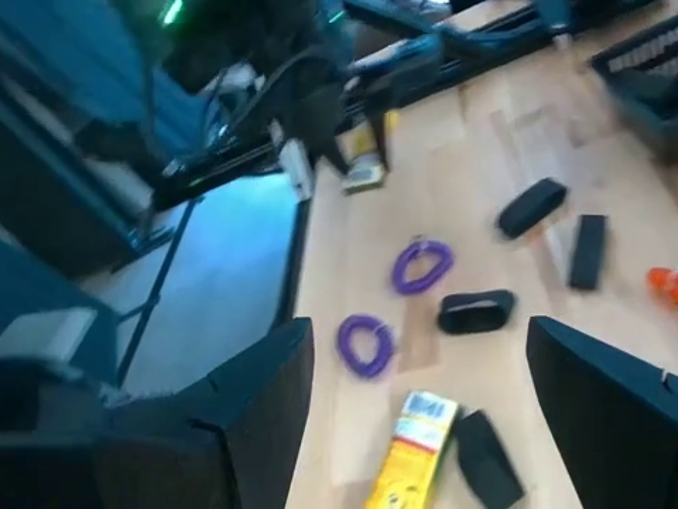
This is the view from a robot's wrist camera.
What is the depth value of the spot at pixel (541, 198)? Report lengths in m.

about 0.340 m

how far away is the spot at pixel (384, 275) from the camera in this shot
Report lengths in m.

about 0.396 m

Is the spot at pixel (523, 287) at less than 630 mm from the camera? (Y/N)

Y

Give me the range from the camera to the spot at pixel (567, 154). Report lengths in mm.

about 372 mm

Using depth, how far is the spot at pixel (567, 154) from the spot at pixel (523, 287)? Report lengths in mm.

about 137 mm

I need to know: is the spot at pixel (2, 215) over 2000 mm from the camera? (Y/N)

Y

